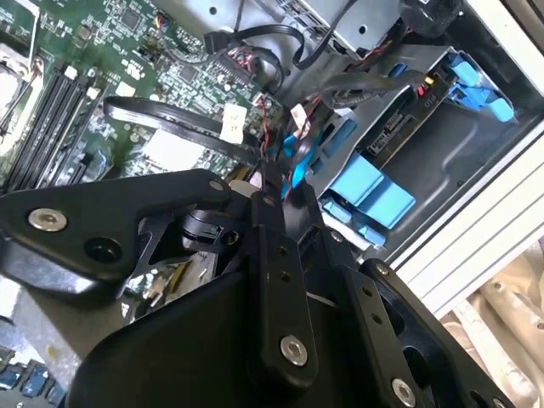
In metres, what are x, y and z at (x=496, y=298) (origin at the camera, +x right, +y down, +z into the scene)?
(0.469, 0.199, 0.691)

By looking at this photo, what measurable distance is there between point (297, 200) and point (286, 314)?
0.077 m

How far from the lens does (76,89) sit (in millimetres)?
277

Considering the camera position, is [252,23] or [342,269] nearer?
[342,269]

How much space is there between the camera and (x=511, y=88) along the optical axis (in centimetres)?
18.5

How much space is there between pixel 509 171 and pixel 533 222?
0.308ft

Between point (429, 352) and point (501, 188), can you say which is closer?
point (429, 352)

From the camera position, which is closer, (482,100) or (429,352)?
(429,352)

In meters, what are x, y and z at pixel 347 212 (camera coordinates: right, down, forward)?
(0.048, 0.006, 0.210)

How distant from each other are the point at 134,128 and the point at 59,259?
275mm

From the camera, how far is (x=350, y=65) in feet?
0.845

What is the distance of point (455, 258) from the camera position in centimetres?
44.8

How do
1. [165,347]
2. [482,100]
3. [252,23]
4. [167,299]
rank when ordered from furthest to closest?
[167,299], [252,23], [482,100], [165,347]

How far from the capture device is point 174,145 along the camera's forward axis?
12.31 inches

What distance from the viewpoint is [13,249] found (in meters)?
0.061

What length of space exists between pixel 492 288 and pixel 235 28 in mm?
737

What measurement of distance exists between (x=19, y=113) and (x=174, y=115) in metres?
0.209

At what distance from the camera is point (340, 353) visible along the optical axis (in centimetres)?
7.7

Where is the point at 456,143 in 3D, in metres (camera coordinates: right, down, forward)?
(0.132, -0.042, 0.236)

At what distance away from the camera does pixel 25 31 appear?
267 mm

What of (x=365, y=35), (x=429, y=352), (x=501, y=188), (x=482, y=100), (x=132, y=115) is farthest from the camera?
(x=501, y=188)

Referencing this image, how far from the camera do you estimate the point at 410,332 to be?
97mm

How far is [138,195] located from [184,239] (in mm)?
22
